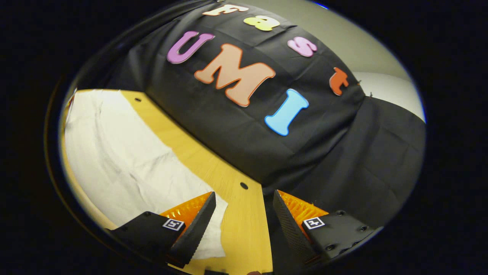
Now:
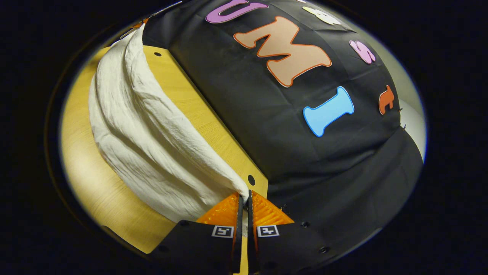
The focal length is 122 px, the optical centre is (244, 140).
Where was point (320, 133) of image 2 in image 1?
[286, 133]
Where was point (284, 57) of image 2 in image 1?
[236, 83]
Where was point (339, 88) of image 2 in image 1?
[288, 90]
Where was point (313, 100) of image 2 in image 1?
[271, 108]
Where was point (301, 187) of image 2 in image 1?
[293, 182]
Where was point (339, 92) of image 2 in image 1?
[290, 94]
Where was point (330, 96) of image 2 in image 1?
[283, 100]
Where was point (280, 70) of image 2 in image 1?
[237, 94]
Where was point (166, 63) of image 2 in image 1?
[147, 107]
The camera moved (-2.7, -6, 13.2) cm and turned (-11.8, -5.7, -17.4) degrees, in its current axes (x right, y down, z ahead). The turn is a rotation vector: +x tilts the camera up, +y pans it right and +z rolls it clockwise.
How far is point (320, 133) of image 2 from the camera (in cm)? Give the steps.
In image 1: (286, 133)
Lens distortion: too large to triangulate
Estimated depth ≈ 49.3 cm
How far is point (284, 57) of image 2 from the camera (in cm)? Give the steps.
In image 1: (236, 83)
Lens distortion: too large to triangulate
Estimated depth ≈ 35.5 cm
